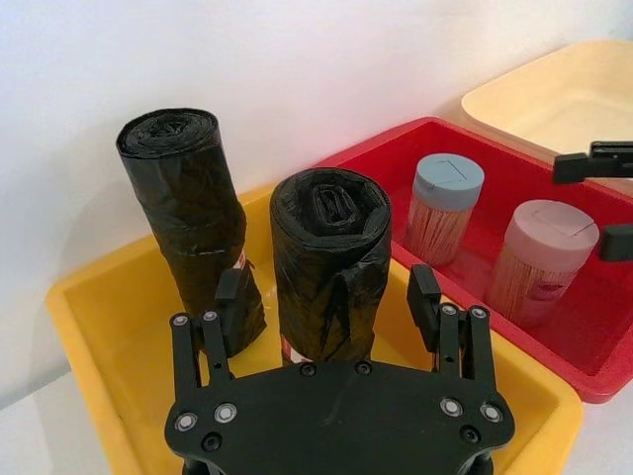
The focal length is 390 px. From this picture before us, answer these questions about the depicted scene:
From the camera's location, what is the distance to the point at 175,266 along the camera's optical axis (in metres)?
0.210

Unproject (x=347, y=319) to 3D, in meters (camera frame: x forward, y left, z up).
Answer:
(0.139, -0.011, -0.029)

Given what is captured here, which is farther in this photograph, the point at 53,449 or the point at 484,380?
the point at 53,449

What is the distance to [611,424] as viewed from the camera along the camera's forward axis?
23.5 cm

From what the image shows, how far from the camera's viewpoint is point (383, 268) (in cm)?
13.7

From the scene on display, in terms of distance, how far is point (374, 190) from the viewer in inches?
5.68

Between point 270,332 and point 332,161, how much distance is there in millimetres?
152

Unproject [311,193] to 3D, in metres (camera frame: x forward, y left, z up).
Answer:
(0.143, 0.002, 0.017)

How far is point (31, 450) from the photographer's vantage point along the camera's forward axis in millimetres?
226

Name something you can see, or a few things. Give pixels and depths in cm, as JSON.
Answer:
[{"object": "garbage bag", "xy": [331, 267], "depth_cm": 12.4}, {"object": "slimmer black roll", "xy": [188, 199], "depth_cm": 17.8}, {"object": "yellow bin", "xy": [88, 307], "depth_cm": 24.7}]

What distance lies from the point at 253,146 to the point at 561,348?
0.259 metres

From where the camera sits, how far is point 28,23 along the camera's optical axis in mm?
168

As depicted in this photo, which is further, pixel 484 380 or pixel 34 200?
pixel 34 200

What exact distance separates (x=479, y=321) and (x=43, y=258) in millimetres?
236

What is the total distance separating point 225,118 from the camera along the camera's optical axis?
252 mm

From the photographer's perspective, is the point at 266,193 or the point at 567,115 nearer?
the point at 266,193

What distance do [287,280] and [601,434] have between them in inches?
8.98

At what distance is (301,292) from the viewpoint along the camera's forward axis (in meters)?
0.136
